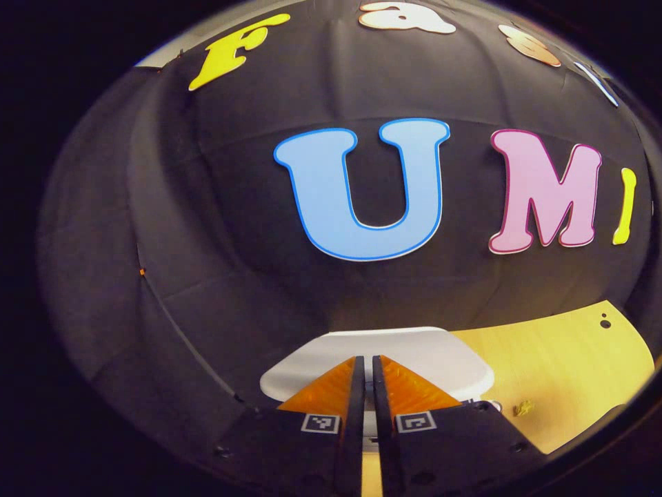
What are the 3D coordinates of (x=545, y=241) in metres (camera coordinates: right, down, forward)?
(0.482, -0.021, 0.326)

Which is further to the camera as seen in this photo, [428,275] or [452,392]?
[428,275]

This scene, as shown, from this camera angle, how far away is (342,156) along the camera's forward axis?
0.376 m

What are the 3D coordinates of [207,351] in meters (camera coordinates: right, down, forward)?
(-0.413, 0.359, 0.556)

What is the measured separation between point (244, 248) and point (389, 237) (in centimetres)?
35.5

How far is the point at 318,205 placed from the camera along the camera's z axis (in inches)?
16.83

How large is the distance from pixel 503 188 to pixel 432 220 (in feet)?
0.557

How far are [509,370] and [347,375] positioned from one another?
22.46 inches

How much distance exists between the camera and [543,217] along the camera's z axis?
0.993ft

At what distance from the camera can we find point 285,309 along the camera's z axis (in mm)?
608

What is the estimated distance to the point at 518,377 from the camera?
304 millimetres

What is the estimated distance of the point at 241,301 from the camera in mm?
598

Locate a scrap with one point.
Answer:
(524,407)

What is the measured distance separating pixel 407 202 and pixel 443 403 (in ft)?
1.252

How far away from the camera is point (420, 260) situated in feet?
1.454

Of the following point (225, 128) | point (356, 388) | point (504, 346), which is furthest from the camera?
point (504, 346)

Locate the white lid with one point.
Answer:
(439,353)

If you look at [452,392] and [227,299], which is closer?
[452,392]

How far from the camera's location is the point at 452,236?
397mm
